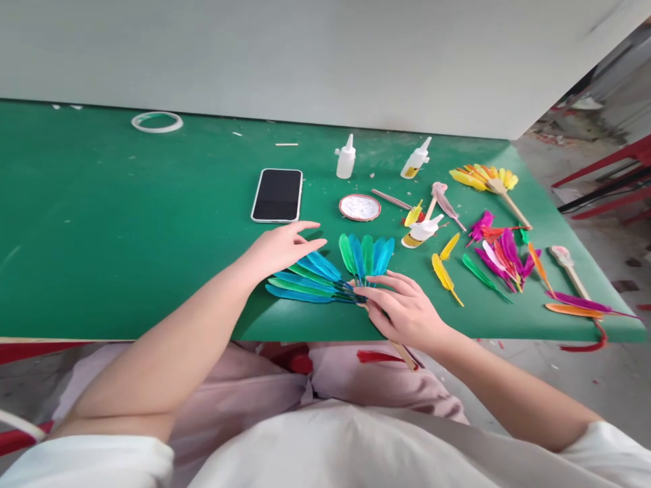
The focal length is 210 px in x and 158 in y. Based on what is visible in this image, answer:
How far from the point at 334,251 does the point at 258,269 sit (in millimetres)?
130

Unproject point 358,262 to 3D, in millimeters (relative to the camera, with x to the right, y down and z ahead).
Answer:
(50, 37, 310)

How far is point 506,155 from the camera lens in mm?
489

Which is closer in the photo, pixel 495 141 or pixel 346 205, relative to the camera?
pixel 346 205

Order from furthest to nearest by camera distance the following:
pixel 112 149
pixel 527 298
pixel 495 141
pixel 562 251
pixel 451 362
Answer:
pixel 495 141
pixel 112 149
pixel 562 251
pixel 527 298
pixel 451 362

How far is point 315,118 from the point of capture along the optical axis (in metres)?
0.518

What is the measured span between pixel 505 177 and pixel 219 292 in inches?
23.36

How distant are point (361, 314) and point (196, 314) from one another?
7.53 inches

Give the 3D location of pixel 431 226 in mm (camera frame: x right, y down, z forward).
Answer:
(143, -30, 275)

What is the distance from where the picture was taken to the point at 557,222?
0.376 metres

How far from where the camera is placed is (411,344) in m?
0.228

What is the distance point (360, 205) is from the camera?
0.381m

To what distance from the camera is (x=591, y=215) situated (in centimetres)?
126.0

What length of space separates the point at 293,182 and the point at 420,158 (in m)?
0.239

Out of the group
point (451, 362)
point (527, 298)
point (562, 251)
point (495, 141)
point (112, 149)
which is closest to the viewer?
point (451, 362)

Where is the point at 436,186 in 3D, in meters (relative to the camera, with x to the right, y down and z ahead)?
(0.223, -0.152, 0.410)

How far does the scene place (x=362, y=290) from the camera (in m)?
0.245

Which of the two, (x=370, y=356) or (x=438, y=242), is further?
(x=438, y=242)

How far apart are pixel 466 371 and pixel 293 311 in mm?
217

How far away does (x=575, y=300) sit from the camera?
0.295 meters

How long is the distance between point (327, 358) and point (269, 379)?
10.4cm

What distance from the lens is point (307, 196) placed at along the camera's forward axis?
1.286 ft

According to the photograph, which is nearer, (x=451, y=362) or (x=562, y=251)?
(x=451, y=362)
